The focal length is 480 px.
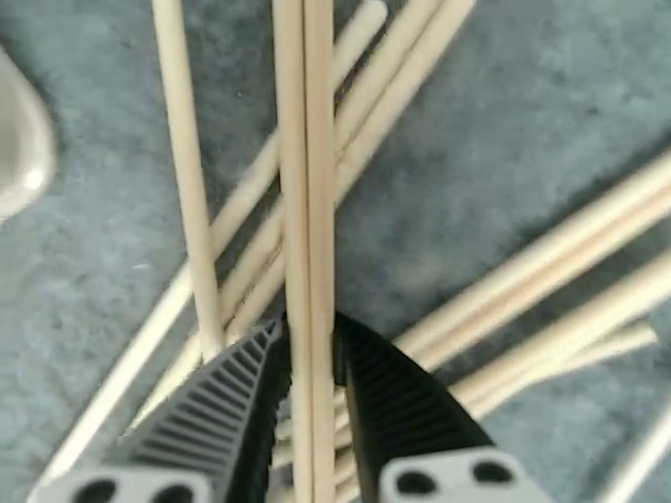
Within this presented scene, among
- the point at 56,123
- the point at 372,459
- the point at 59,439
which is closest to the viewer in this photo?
the point at 372,459

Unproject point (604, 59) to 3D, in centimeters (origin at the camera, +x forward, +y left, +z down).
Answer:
(10.3, -6.0, -4.1)

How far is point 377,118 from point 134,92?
0.182ft

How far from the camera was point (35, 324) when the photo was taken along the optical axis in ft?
0.450

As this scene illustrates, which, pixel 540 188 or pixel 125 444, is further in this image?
pixel 540 188

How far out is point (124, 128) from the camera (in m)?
0.112

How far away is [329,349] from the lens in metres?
0.121

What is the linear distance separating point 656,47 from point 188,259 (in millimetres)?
119

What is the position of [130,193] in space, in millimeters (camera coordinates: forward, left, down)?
(119, 49, -13)

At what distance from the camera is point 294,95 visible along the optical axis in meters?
0.101

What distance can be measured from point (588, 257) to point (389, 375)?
58 mm

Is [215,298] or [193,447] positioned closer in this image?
[193,447]

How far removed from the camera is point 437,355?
129 mm

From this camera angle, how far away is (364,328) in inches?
4.58

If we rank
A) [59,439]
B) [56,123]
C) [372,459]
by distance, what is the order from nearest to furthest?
[372,459], [56,123], [59,439]

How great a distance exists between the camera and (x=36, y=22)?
10.2cm

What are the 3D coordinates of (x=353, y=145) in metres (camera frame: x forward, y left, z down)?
(0.111, -0.006, -0.024)

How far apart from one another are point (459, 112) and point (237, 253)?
0.066 m

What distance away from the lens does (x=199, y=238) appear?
0.119 m

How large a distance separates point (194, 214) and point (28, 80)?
0.046 metres

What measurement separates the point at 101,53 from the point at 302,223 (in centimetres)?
5.8

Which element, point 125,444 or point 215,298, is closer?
point 125,444

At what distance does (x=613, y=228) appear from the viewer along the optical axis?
11.3 cm
